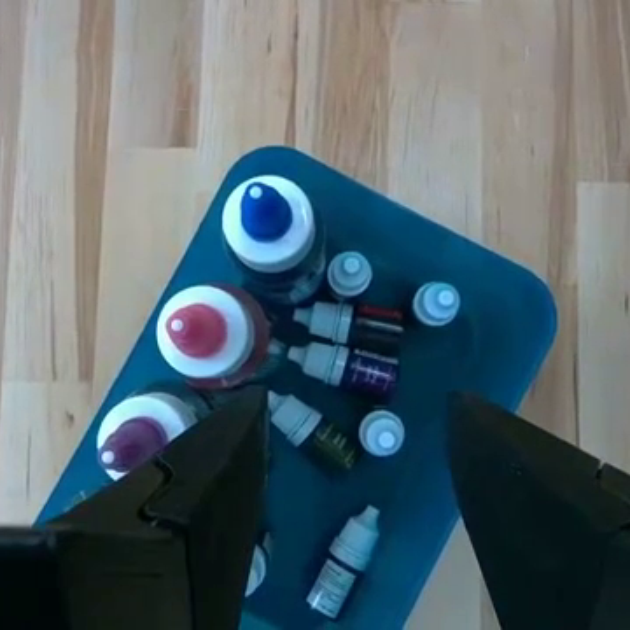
Q1. Is the blue box at (x=511, y=315) left or right of the robot hand?
A1. right

Q2. How far past the fingertips, in the pointing direction, is the blue box at (x=511, y=315), in millimeters?
A2. 101 mm

